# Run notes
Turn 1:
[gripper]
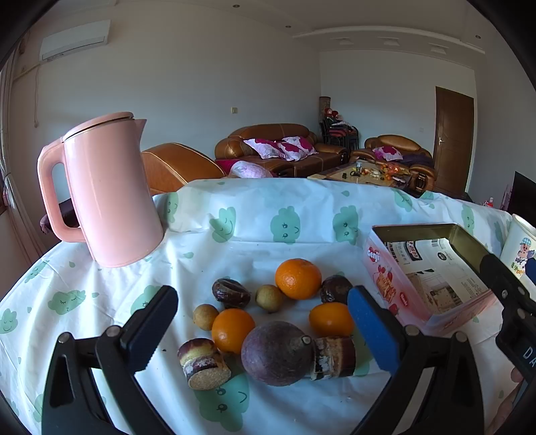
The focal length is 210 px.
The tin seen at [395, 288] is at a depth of 16.5 centimeters.
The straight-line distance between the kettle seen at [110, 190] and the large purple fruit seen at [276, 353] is 26.8 centimeters.
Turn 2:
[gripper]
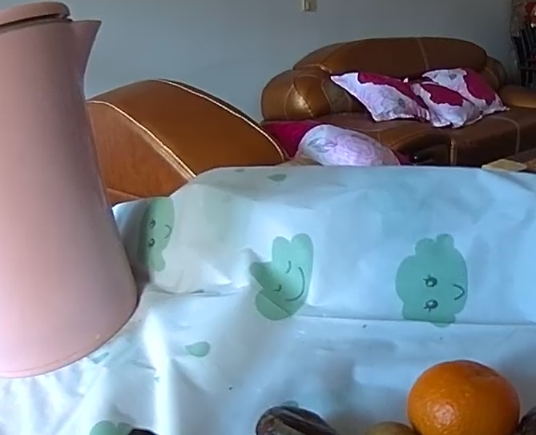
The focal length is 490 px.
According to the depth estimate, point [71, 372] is 27.4 centimeters from the camera.
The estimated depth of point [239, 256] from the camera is 33.2 centimeters.
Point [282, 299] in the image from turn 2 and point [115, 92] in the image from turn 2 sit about 119.5 centimeters from each other.
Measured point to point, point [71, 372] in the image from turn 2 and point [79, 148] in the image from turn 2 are 13.5 centimeters apart.
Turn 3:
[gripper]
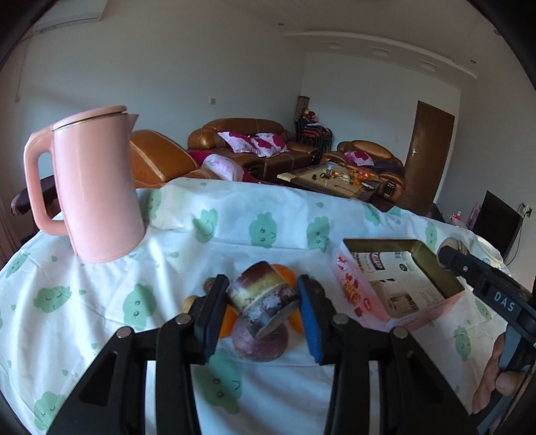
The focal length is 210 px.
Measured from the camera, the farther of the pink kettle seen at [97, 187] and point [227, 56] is point [227, 56].
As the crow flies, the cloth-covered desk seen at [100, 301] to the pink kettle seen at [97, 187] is 14.4 centimeters.
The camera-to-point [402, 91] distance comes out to 269.9 centimeters.
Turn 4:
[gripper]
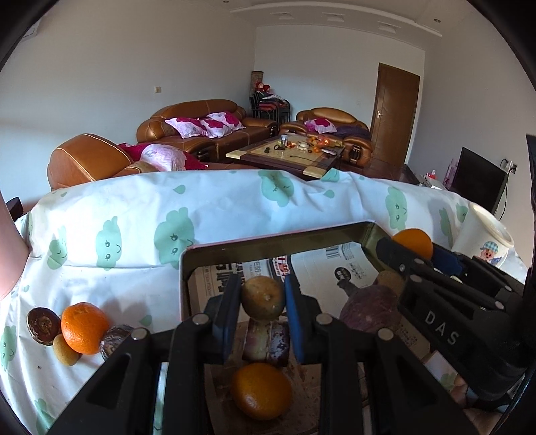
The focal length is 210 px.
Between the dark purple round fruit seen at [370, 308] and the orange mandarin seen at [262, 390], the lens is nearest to the orange mandarin.
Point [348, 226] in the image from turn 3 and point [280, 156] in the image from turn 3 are 261.0 centimeters apart.
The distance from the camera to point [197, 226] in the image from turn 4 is 20.4 centimeters.
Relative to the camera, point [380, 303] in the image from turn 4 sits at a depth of 11.2 centimeters.
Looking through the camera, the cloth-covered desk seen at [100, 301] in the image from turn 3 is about 17.9 centimeters away.
